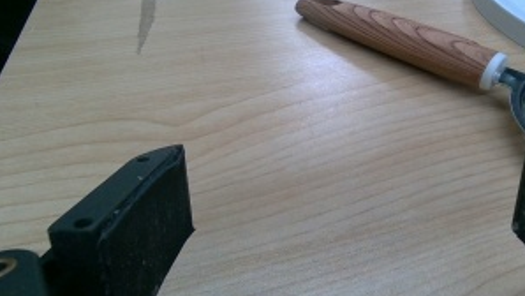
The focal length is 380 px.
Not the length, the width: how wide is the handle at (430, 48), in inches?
0.8 inches

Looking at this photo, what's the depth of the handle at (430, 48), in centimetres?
18.1 centimetres

